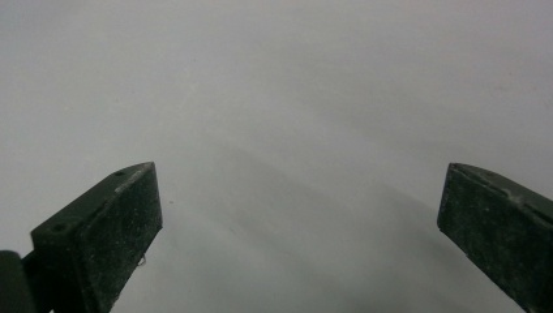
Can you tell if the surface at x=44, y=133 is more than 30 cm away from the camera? No.
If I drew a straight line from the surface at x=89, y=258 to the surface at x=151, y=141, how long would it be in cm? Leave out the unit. 8
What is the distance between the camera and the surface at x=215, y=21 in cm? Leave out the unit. 15
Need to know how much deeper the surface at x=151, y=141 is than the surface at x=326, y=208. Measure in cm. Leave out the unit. 2
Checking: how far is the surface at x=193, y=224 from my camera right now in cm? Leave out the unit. 12
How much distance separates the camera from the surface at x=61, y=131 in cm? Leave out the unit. 14
